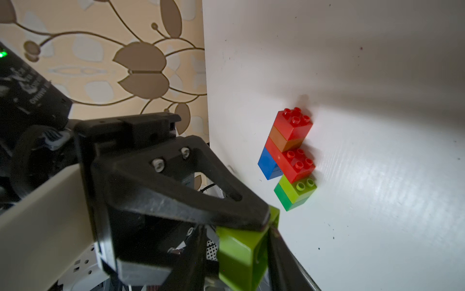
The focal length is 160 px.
Q1. Tell me the sideways distance I'd have to cover to line up with the lime brick at (241,254).
A1. 0.3 cm to the right

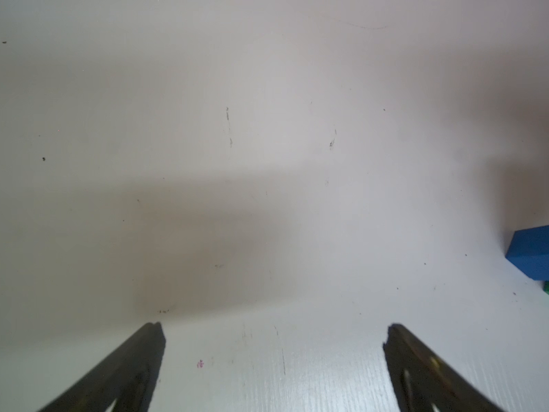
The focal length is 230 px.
Q2. Tell me the sideways distance I'd have to cover to line up with the blue brick at (533,256).
1: 22.5 cm to the left
2: 22.5 cm to the right
A2. 2: 22.5 cm to the right

